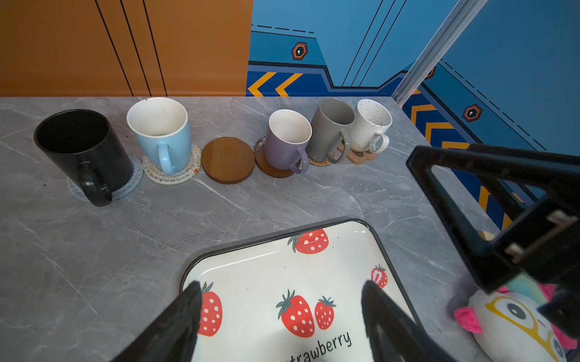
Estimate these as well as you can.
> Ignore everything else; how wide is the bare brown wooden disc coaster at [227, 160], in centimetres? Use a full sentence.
The bare brown wooden disc coaster at [227, 160] is roughly 10.7 cm across.
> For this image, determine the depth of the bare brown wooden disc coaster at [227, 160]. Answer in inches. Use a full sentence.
Looking through the camera, the bare brown wooden disc coaster at [227, 160] is about 16.6 in away.
